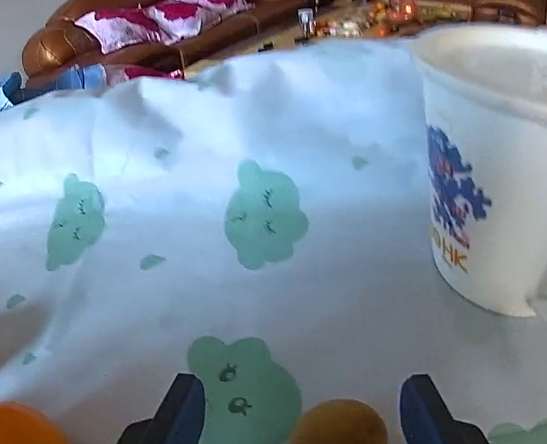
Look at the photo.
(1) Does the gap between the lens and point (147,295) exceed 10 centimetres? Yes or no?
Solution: Yes.
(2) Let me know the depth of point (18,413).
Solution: Approximately 12.3 centimetres.
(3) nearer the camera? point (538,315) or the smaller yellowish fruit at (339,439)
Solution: The smaller yellowish fruit at (339,439).
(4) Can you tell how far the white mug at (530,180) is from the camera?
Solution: Approximately 11.4 centimetres.
